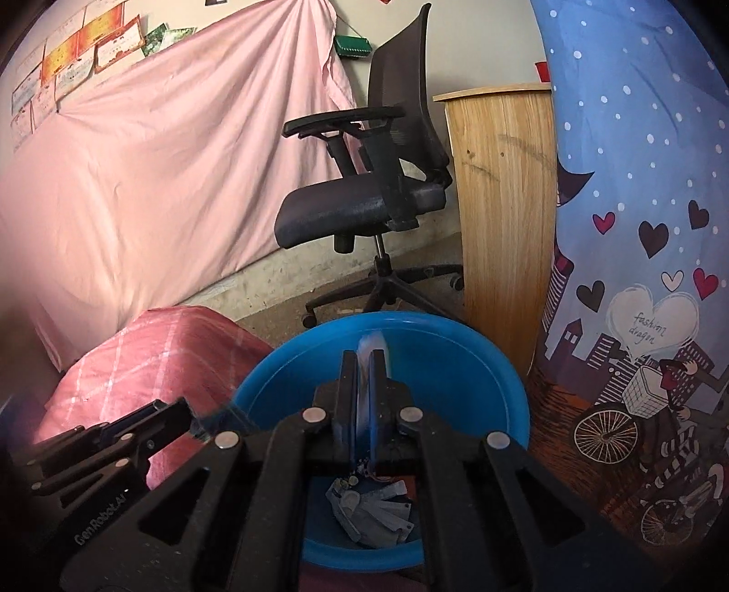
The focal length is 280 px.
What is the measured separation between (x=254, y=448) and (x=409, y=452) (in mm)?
44

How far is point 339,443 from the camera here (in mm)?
72

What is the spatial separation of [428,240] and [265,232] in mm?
831

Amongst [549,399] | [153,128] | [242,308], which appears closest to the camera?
[549,399]

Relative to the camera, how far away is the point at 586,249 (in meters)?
0.163

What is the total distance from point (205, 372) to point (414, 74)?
68.5 centimetres

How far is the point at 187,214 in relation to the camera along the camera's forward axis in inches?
37.33

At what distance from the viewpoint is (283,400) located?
0.282m

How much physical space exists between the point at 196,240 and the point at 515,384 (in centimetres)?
117.2

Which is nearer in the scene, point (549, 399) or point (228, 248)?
point (549, 399)

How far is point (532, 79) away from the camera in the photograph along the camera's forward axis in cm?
122.9

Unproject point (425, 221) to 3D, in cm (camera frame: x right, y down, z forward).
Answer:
(34.0, -35.5, 138.8)

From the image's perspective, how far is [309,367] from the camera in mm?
311

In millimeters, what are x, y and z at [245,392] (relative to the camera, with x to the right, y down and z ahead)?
(-116, 104, 255)

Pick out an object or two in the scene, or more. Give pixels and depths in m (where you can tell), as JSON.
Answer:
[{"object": "blurred pale paper scrap", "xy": [370, 344]}, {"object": "wooden cabinet", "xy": [506, 205], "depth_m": 0.480}, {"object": "blue printed cloth", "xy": [638, 228]}, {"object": "blue plastic basin", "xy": [456, 364], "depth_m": 0.275}, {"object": "black office chair", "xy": [365, 196], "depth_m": 0.607}]

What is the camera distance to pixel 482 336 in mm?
254

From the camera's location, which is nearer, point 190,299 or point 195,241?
point 195,241

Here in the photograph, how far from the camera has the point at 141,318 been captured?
32.8cm
